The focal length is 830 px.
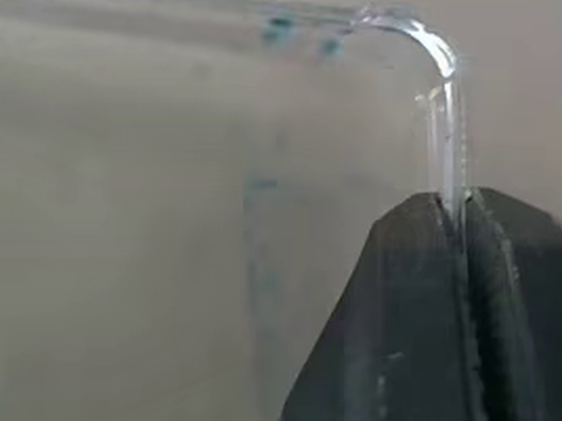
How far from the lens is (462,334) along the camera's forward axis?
6.7 cm

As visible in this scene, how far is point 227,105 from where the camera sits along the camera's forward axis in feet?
0.357

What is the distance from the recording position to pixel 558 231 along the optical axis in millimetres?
78

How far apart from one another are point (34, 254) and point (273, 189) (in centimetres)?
3.0

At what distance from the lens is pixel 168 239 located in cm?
10.4

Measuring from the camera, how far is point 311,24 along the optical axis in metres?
0.113

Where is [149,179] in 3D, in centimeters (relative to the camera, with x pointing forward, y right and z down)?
(10.6, -1.6, -0.4)

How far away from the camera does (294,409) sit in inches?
2.54

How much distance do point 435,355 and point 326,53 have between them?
5.9 cm

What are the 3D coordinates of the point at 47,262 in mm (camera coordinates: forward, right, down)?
(101, -27, 6)

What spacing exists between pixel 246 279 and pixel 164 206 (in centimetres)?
1.4

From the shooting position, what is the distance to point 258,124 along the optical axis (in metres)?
0.109

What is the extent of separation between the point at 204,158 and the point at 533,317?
0.053 meters

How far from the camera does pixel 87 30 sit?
10.6 cm

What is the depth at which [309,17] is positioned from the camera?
4.43 inches

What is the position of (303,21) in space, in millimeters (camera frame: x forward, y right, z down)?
(113, 3, -26)

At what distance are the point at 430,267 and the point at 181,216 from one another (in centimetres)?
4.0
